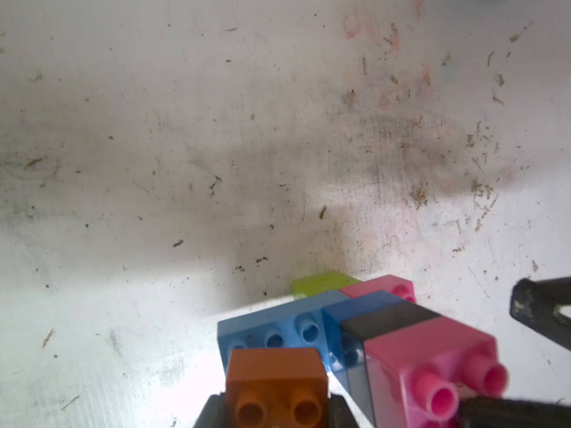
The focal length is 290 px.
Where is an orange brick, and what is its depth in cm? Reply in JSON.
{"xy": [277, 414], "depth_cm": 8.6}
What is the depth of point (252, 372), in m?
0.090
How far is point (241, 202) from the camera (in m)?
0.176
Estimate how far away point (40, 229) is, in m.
0.156
